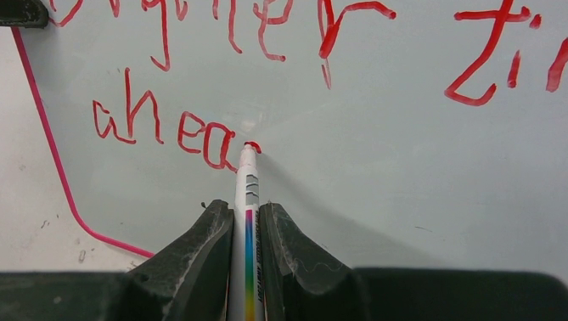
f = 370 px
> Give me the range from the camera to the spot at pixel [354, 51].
156 millimetres
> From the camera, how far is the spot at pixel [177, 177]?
224 millimetres
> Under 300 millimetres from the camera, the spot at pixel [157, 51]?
yes
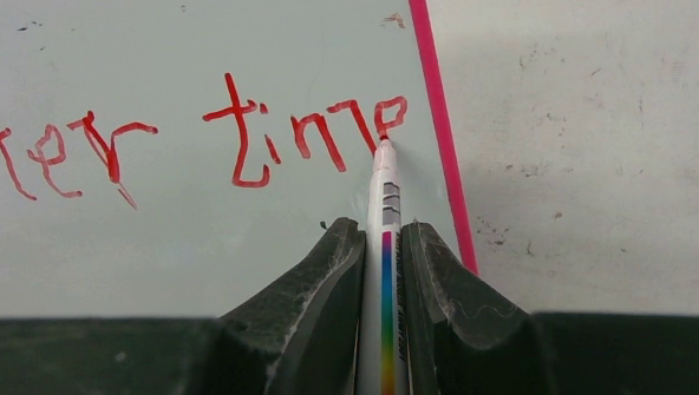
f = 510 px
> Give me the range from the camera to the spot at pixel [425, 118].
186 millimetres
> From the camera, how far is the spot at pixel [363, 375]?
102 millimetres
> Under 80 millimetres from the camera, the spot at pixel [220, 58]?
no
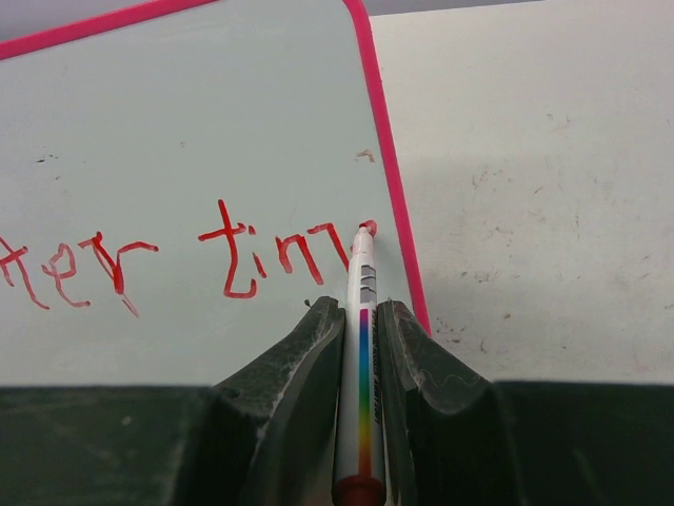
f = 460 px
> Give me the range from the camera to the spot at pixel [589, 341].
295 millimetres
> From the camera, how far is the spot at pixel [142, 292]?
221 millimetres
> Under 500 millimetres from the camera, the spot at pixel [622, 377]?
yes
